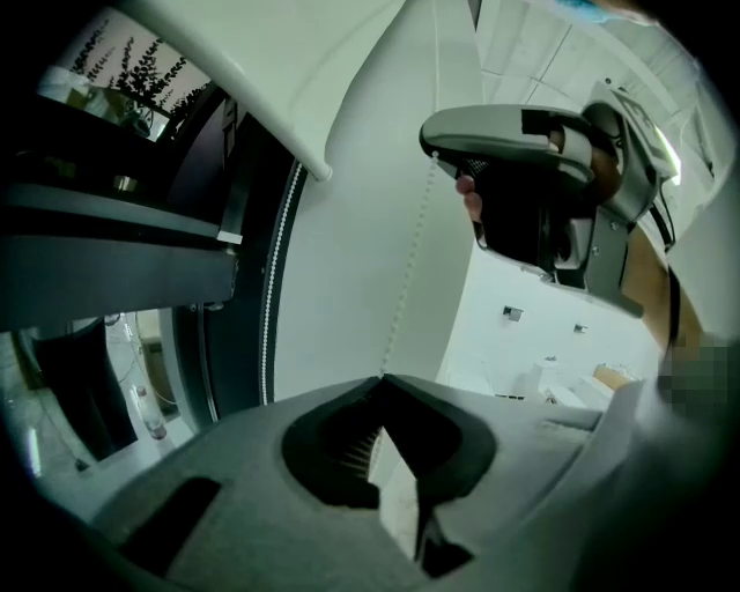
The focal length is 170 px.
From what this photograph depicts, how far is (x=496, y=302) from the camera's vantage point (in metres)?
1.55

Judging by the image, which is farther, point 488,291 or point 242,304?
point 488,291

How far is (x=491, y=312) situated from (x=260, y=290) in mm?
1927

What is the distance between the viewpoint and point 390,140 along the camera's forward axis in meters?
0.18

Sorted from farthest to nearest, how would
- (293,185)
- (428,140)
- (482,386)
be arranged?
(482,386), (293,185), (428,140)

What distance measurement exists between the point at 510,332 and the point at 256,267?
210.4 cm

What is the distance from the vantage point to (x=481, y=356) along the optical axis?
5.190ft

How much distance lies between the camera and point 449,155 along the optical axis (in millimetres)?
91

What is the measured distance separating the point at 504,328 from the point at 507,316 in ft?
0.44

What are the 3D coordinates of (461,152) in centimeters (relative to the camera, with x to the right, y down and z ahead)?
(5.5, -8.8, 8.3)

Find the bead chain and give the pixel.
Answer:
(404,294)

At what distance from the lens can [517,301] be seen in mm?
1498

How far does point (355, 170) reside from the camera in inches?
7.66

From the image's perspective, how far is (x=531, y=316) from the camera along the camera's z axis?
1460 millimetres

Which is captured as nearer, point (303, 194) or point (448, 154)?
point (448, 154)

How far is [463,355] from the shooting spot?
5.309 feet

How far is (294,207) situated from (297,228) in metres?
0.03

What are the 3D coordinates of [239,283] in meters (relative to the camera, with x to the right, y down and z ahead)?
(-0.175, -0.014, 0.198)
